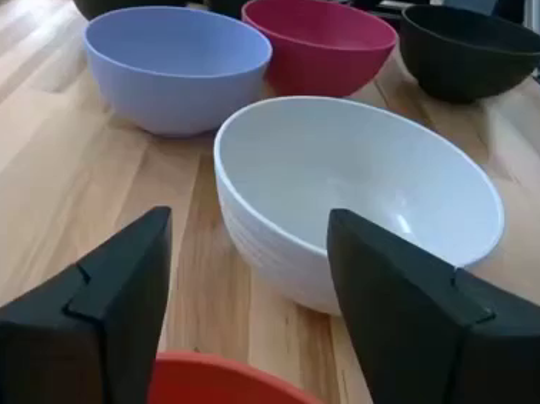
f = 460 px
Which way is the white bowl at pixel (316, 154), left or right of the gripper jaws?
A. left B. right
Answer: B. right
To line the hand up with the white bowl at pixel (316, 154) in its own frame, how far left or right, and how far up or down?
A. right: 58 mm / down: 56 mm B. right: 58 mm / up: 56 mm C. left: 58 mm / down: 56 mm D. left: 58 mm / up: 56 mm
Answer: A. right: 58 mm / down: 56 mm
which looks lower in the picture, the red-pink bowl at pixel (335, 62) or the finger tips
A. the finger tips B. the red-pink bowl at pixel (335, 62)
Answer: A. the finger tips
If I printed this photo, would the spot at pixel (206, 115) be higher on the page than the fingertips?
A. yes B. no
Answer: A. yes
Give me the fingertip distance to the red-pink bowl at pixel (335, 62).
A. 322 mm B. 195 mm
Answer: A. 322 mm
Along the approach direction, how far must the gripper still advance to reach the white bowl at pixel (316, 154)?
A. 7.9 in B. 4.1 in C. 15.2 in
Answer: A. 7.9 in
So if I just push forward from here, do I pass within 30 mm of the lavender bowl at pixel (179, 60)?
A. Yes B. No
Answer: B. No
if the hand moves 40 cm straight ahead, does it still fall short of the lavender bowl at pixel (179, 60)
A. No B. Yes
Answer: A. No
